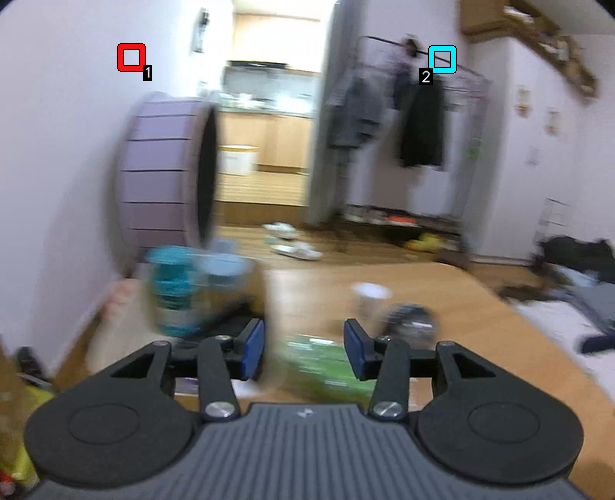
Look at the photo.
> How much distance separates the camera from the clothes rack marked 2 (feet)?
5 feet
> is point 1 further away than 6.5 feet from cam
No
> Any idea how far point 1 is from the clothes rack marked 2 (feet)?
6 feet
